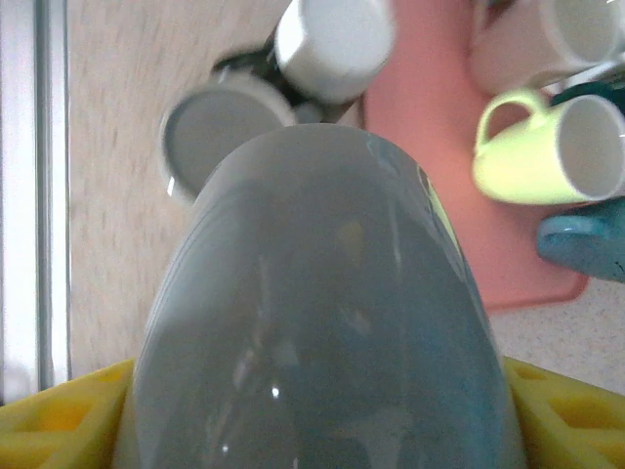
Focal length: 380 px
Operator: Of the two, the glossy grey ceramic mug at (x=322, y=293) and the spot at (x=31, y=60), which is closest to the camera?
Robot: the glossy grey ceramic mug at (x=322, y=293)
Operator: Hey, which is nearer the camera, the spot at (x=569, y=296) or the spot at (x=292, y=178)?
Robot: the spot at (x=292, y=178)
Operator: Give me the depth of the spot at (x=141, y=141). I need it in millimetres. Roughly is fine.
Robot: ~290 millimetres
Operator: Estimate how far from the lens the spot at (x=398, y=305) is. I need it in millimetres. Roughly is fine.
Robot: ~66 millimetres
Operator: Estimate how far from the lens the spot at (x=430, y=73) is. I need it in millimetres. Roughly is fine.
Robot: ~368 millimetres
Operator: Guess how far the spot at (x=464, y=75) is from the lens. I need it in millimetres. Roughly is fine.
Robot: ~380 millimetres
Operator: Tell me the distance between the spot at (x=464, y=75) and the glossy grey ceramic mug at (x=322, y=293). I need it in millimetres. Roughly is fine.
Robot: ~390 millimetres
